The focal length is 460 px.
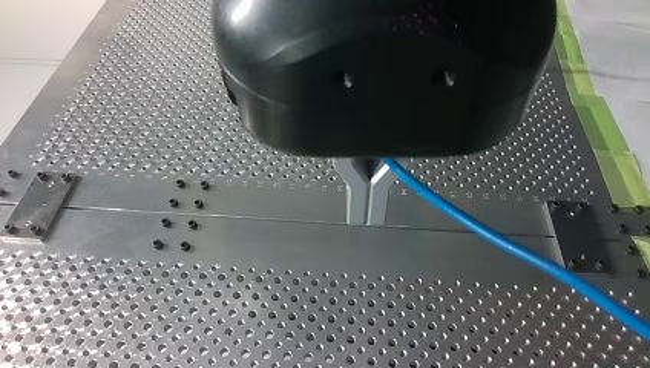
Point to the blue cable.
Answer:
[497, 239]

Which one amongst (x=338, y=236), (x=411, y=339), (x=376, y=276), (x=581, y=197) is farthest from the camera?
(x=581, y=197)

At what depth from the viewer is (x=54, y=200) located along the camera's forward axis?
554 millimetres

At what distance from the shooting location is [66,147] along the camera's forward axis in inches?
24.19

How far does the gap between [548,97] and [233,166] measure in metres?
0.470

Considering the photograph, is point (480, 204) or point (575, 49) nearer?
point (480, 204)

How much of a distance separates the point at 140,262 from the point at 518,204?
17.39 inches

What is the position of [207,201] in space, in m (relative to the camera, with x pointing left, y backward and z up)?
(0.148, -0.561, -0.004)

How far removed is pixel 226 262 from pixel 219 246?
0.078 feet

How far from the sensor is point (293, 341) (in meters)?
0.452

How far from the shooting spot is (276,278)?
49.6 centimetres

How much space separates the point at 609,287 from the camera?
49.5cm

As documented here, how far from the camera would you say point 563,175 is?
595 millimetres

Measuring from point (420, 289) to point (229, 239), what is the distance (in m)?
0.218

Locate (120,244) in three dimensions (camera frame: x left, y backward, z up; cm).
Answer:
(23.4, -52.1, -5.1)

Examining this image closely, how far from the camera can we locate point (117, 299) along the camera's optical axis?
1.568ft

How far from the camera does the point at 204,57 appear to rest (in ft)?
2.460

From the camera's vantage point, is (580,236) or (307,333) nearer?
(307,333)
